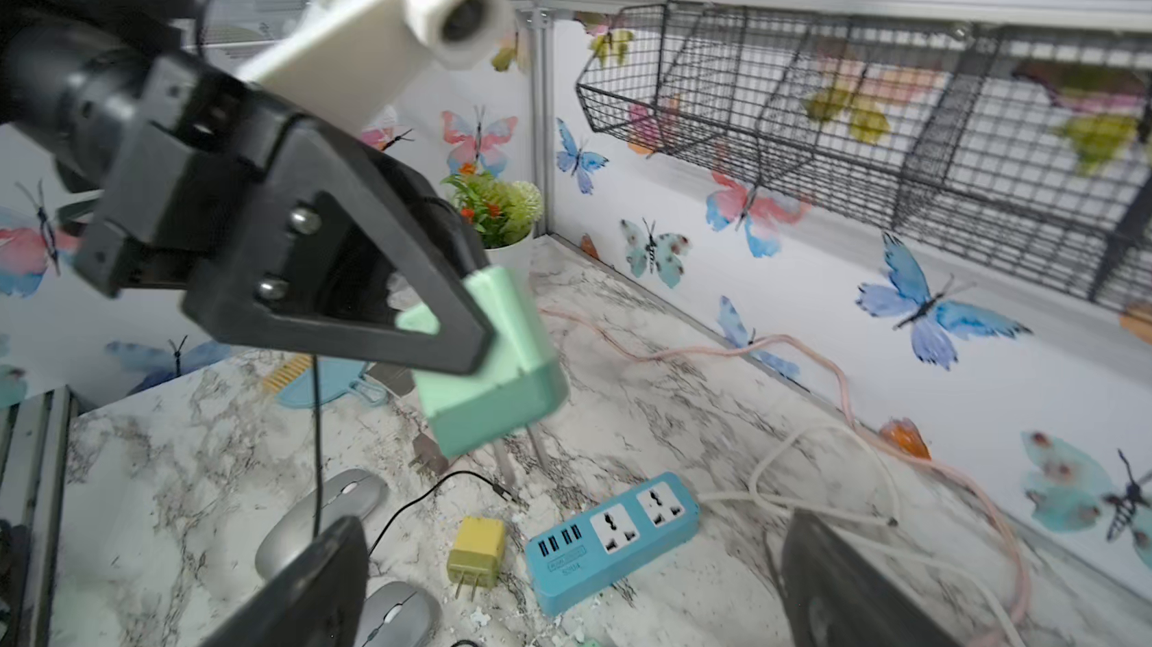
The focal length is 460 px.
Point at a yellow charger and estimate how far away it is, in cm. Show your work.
Location: (474, 563)
Opposite edges: (450, 552), (501, 563)
Apparent size = √((501 − 450)² + (563 − 552)²) = 52 px
Actual size ≈ 4.5 cm
Distance from the camera = focal length × actual size ÷ apparent size = 460 × 4.5 ÷ 52 = 39.8 cm
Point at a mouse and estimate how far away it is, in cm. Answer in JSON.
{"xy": [351, 491], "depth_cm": 44.0}
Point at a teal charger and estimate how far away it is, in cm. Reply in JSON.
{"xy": [479, 406], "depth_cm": 12.9}
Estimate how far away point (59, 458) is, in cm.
48.8
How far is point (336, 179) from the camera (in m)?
0.122
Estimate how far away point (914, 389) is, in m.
0.501
